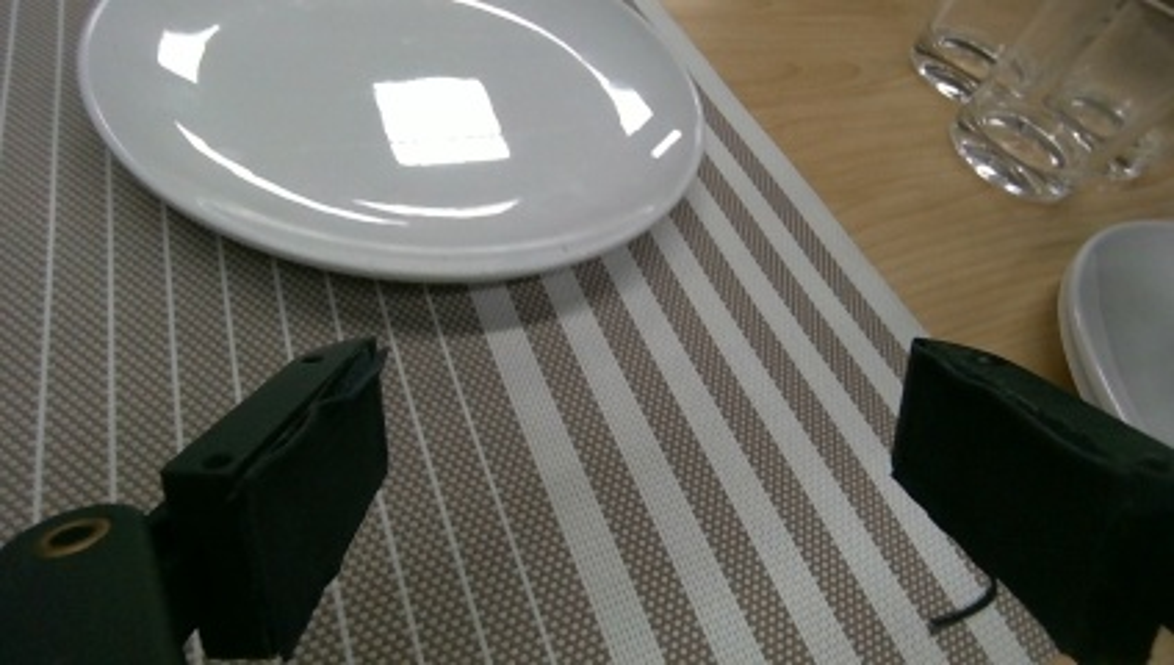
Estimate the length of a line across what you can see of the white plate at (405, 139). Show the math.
Physical size ≈ 17.8 cm
Edges: (106, 139), (699, 139)
Size in the image = 699 - 106 = 593 px
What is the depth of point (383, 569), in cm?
12.9
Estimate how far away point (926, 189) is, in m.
0.268
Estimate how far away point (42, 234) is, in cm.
15.6
